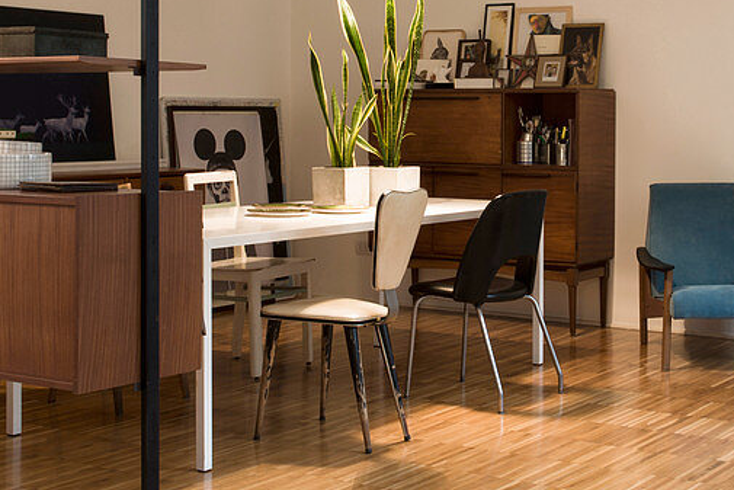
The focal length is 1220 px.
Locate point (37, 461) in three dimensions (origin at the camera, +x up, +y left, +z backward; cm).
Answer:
(-73, 112, -439)

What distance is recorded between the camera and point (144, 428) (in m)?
3.15

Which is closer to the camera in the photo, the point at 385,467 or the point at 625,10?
the point at 385,467

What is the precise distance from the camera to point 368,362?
5975 millimetres

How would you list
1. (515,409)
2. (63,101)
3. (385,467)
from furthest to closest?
(63,101) > (515,409) > (385,467)

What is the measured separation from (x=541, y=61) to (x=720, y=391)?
2473mm

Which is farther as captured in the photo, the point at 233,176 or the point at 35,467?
the point at 233,176

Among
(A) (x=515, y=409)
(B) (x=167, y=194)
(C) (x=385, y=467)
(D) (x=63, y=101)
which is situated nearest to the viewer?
(B) (x=167, y=194)

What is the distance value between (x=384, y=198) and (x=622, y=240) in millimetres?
2895

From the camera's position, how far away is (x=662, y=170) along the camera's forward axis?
6800 mm

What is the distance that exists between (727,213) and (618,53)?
1188 mm

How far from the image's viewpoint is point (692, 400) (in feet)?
17.1

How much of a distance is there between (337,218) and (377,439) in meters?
0.85

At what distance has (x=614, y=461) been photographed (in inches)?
169

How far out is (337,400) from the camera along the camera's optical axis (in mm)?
5238

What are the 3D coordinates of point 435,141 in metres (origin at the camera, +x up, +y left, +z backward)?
(0.60, -0.40, -7.08)

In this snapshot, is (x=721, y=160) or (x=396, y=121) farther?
(x=721, y=160)

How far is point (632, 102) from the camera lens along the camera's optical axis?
6861mm

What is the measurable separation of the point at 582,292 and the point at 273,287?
6.74ft

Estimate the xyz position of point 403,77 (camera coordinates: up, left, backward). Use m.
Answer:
(0.76, -0.17, -5.55)

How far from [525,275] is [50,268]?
9.70 feet

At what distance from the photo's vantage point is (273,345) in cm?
464

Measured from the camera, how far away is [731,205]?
6323mm
